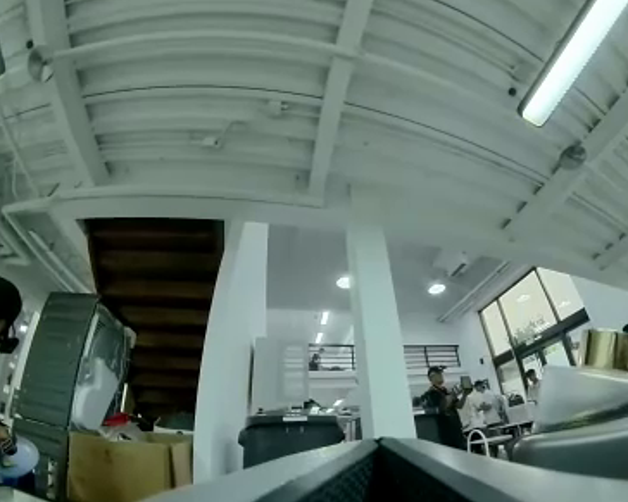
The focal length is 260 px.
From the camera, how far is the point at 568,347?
386.8 cm

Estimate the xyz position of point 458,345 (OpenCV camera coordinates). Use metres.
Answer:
(4.093, 2.612, 6.332)

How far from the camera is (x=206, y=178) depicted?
6.226ft

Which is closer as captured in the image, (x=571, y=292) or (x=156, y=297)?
(x=156, y=297)

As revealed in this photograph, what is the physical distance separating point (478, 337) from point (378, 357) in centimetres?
690.1

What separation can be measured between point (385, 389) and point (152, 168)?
2.17m

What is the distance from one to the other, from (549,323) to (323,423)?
252.74 inches

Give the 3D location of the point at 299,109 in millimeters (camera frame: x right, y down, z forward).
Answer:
(-113, -886, 1634)

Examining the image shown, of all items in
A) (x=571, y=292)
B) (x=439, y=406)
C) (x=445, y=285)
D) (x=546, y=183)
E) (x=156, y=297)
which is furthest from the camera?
(x=445, y=285)

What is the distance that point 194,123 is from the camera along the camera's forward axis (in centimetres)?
169.7

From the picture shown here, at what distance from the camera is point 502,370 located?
17.289ft

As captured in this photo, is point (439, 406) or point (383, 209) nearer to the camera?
point (439, 406)

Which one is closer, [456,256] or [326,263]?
[456,256]

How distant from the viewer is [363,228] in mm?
1794

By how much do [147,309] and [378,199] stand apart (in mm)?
2358

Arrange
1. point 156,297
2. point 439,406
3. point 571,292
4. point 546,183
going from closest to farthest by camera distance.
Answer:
point 439,406 < point 546,183 < point 156,297 < point 571,292

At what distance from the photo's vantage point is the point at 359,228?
1789 millimetres

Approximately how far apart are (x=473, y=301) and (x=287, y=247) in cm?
522.5

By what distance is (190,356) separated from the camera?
2554 millimetres

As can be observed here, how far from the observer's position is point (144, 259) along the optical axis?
89.10 inches

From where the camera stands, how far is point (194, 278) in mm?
2406

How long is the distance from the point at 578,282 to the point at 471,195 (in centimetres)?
463.2

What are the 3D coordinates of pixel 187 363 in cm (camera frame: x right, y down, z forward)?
(-136.3, 109.0, 249.6)
